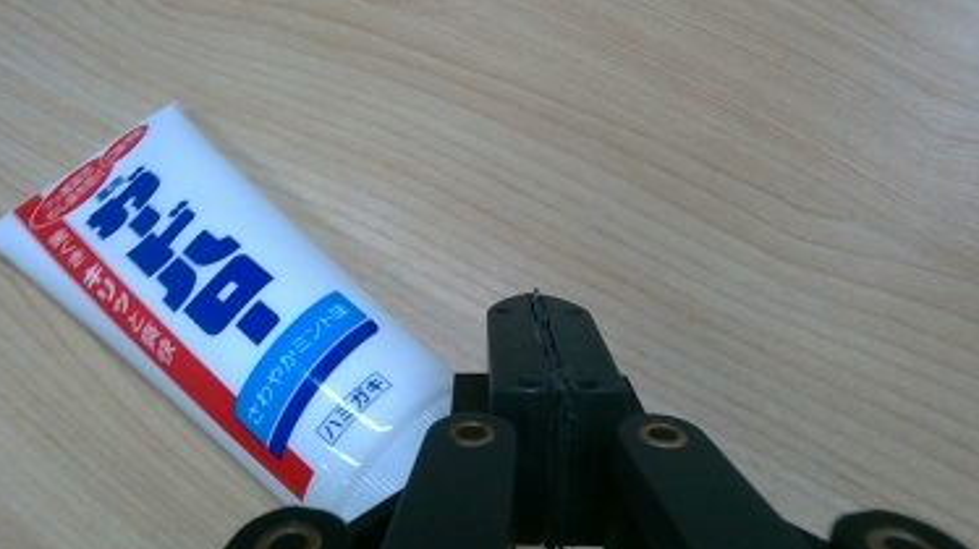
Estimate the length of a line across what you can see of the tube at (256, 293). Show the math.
Actual span ≈ 4.8 cm
Edges: (162, 391), (308, 241)
Span in pixels = √((308 − 162)² + (391 − 241)²) = 209 px
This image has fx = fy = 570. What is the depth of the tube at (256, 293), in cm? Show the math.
Depth = focal length × actual span / span in pixels = 570 × 4.8 / 209 = 13.1 cm
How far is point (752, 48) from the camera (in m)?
0.189
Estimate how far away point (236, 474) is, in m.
0.131
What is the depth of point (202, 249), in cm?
13.4
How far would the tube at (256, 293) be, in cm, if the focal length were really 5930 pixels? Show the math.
Depth = focal length × actual span / span in pixels = 5930 × 4.8 / 209 = 136.2 cm
